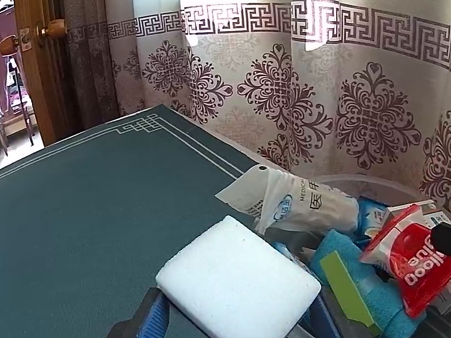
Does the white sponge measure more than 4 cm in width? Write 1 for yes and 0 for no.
1
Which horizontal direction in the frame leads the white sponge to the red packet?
right
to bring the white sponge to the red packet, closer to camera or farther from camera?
farther
